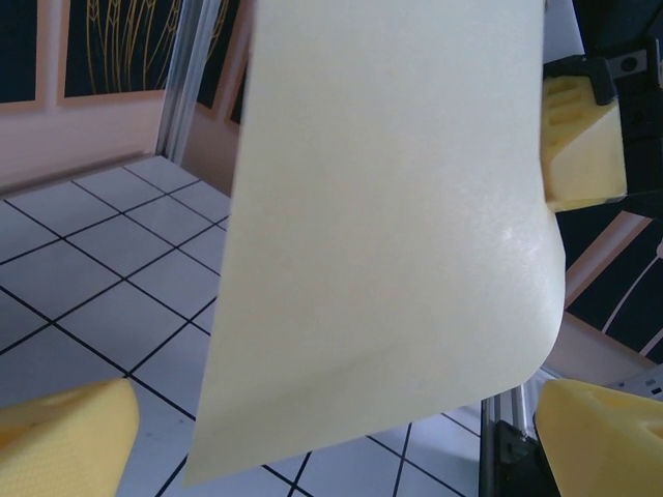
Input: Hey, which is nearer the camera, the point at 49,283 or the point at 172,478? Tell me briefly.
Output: The closer one is the point at 172,478.
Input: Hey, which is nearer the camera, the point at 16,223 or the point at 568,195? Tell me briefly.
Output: The closer one is the point at 568,195.
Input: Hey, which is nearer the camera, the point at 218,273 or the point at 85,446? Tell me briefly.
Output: The closer one is the point at 85,446.
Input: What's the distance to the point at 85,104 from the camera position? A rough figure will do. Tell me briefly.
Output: About 610 mm from the camera.
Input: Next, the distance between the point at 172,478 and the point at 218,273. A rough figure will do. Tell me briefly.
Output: roughly 287 mm
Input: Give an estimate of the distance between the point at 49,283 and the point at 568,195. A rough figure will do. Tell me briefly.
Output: Around 516 mm, point to point.
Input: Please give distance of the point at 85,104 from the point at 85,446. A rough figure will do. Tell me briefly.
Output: approx 675 mm
